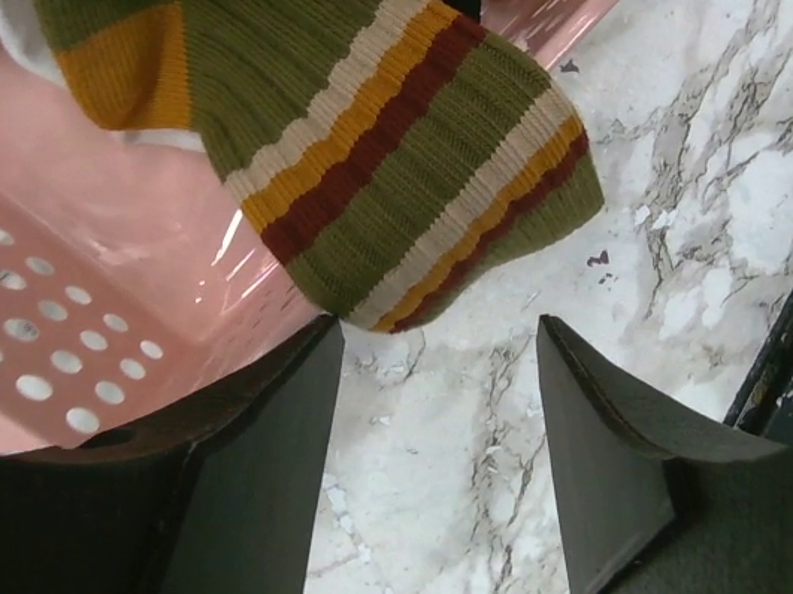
the pink basket at (135, 288) separation from fingertips: 0.13 metres
